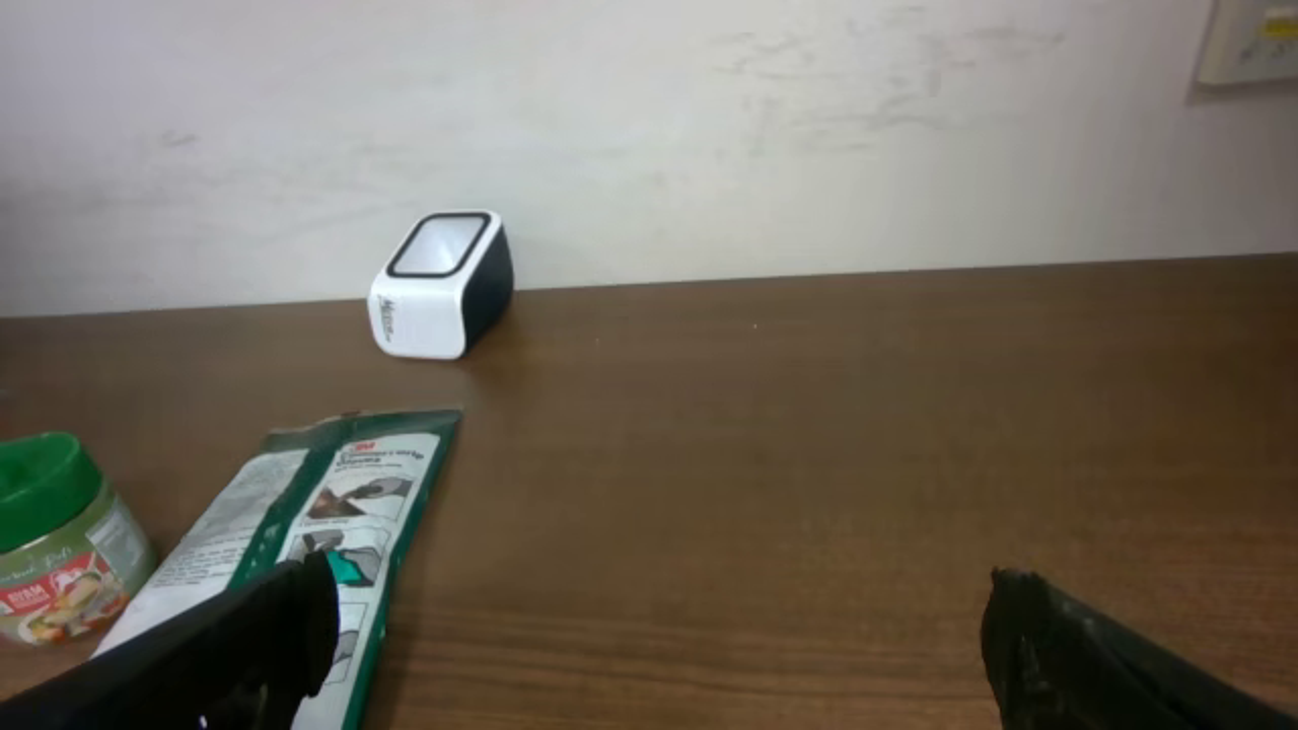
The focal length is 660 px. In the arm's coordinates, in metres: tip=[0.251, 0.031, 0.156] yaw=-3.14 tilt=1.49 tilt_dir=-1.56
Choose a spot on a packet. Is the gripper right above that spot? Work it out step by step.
Packet: pixel (327, 493)
Where the gripper would land: below the image
Gap right in the image ~ -0.199 m
Gap up in the image ~ 0.219 m
Image right, in the arm's axes = (cos(yaw), sin(yaw)) = (cos(-3.14), sin(-3.14)) = (-1.000, -0.002)
Image up, in the arm's axes = (-sin(yaw), cos(yaw)) = (0.002, -1.000)
Move = gap right * image right + gap up * image up = -0.199 * (-1.000, -0.002) + 0.219 * (0.002, -1.000) = (0.199, -0.219) m
Target = tip + move = (0.251, 0.031) + (0.199, -0.219) = (0.450, -0.188) m
Distance to move = sqrt(0.199**2 + (-0.219)**2) = 0.296 m
Lined up (within 0.02 m)? 0.296 >= 0.02, so no
